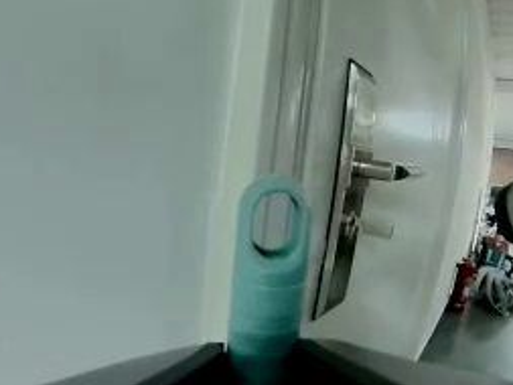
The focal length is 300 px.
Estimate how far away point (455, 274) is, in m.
2.113
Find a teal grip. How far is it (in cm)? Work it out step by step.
Location: (266, 315)
Edge pixels: (229, 316), (298, 322)
Span in the image = sqrt((298 - 229)^2 + (322 - 316)^2) = 69 px
True span: about 2.3 cm
Distance from the camera = focal length * true span / span in the image = 300 * 2.3 / 69 = 10.0 cm
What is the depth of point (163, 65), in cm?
17.5
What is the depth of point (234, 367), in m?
0.096
